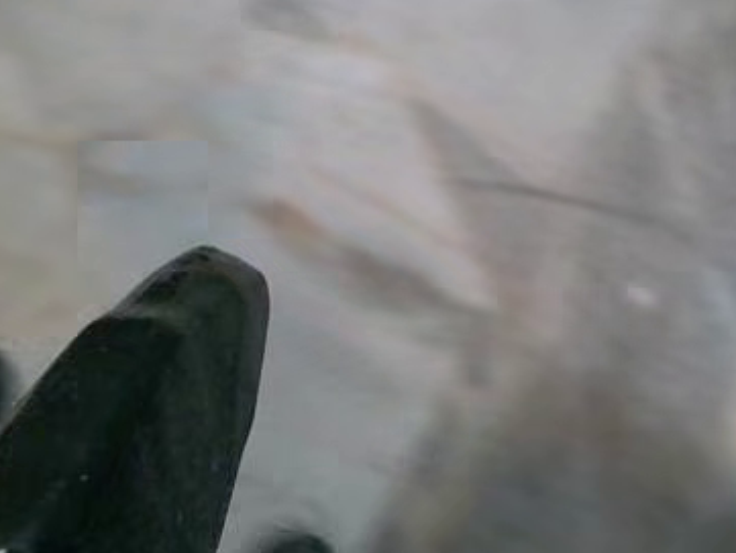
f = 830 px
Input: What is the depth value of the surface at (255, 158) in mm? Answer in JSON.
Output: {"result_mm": 701}
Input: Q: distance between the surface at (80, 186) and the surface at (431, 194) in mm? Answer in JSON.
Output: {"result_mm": 284}
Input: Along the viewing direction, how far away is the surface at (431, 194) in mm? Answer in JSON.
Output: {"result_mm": 700}
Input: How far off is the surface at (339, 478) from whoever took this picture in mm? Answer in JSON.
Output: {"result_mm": 678}
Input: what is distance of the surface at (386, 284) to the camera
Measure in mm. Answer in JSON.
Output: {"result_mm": 692}
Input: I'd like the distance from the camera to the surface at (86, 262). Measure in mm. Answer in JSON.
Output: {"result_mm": 689}
